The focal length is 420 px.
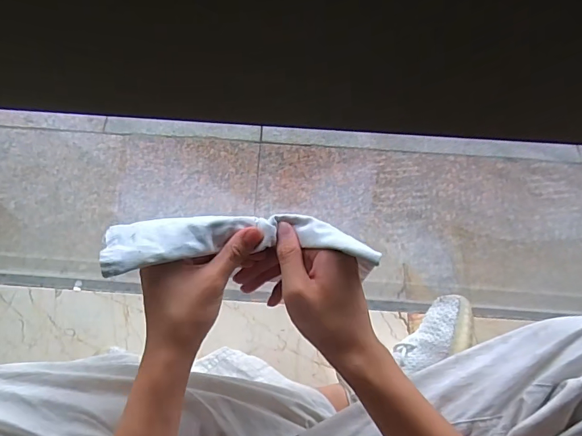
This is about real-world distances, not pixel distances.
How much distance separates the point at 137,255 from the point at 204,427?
19.6cm

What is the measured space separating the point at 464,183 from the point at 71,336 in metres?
0.927

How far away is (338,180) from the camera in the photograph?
105.3 cm

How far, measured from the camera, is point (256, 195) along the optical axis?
101.4 cm

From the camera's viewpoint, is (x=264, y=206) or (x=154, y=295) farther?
(x=264, y=206)

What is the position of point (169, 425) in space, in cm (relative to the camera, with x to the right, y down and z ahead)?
(-9.4, 16.1, 32.0)

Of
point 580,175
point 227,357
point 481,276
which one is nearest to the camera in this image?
point 227,357

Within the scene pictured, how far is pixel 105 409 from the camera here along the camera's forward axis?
14.46 inches

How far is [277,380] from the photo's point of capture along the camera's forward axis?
1.722 feet

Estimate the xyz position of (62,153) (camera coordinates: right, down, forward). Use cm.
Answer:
(-58.5, -16.5, 103.4)

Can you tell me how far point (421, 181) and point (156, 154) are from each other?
0.666 meters

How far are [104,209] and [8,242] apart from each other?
219 millimetres

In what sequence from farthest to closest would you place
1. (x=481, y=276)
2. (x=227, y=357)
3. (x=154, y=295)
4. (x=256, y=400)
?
(x=481, y=276) → (x=227, y=357) → (x=256, y=400) → (x=154, y=295)

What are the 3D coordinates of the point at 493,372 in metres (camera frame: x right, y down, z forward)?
(0.191, 0.147, 0.418)

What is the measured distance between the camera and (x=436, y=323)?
0.529 m

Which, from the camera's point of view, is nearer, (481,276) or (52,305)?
(52,305)

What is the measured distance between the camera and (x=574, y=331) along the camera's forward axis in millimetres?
418

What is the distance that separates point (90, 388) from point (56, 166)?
81.8 cm

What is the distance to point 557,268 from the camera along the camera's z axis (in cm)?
100.2

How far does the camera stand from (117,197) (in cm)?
98.9

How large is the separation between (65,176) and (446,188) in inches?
37.13

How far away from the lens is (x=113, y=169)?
3.353 feet
